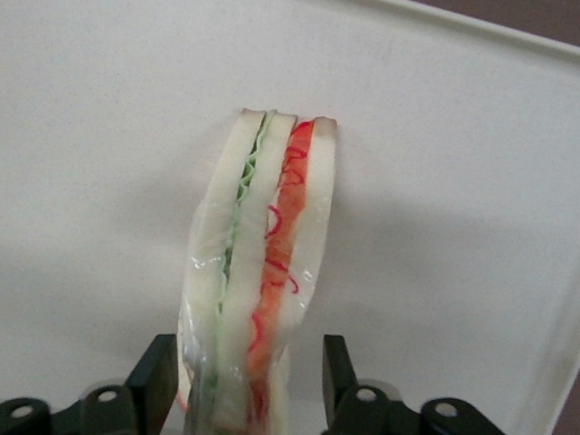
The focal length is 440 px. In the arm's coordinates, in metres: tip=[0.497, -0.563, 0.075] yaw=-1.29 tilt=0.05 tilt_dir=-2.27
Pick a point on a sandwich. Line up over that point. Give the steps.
Sandwich: pixel (259, 299)
Going straight down, the gripper lands at: (252, 354)
Gap right in the image ≈ 0.003 m
Gap up in the image ≈ 0.026 m
Image right, in the arm's axes = (cos(yaw), sin(yaw)) = (cos(-1.29), sin(-1.29)) = (0.277, -0.961)
Image up, in the arm's axes = (-sin(yaw), cos(yaw)) = (0.961, 0.277)
Move = gap right * image right + gap up * image up = 0.003 * (0.277, -0.961) + 0.026 * (0.961, 0.277) = (0.026, 0.004) m
Target = tip + move = (0.497, -0.563) + (0.026, 0.004) = (0.523, -0.559) m
Length of the move = sqrt(0.026^2 + 0.004^2) = 0.026 m
Lined up already (within 0.02 m)? 0.026 >= 0.02, so no
